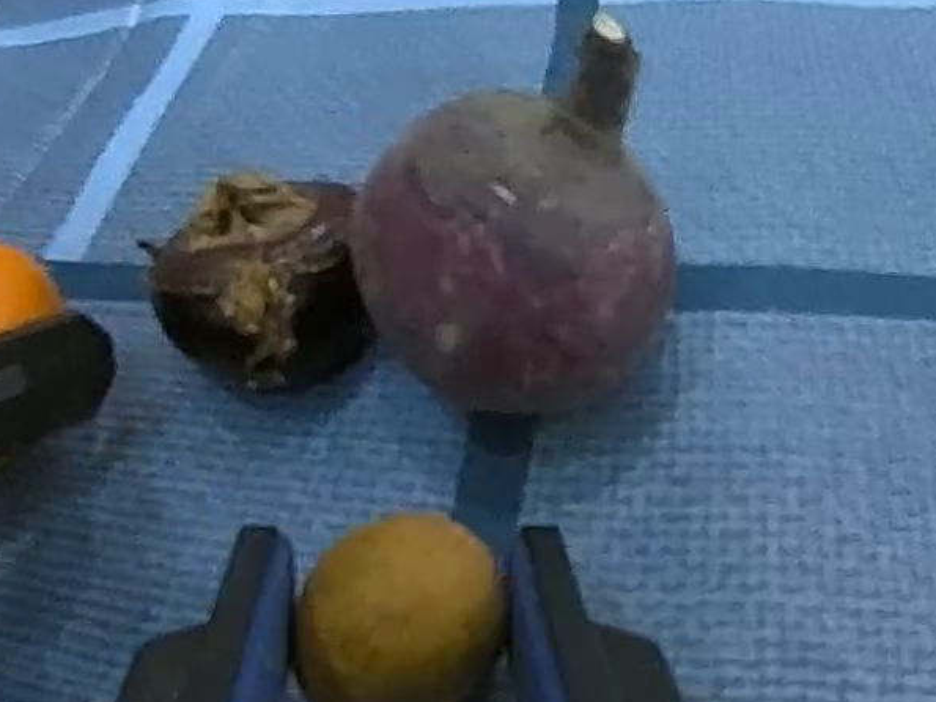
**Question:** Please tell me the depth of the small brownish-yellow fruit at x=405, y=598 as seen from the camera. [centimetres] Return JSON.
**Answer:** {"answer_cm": 10.8}

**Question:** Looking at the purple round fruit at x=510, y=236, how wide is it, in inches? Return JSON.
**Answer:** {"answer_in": 1.8}

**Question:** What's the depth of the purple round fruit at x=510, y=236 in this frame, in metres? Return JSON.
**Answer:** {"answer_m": 0.128}

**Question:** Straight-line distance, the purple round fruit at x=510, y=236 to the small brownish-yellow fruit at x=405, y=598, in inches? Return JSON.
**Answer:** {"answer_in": 2.0}

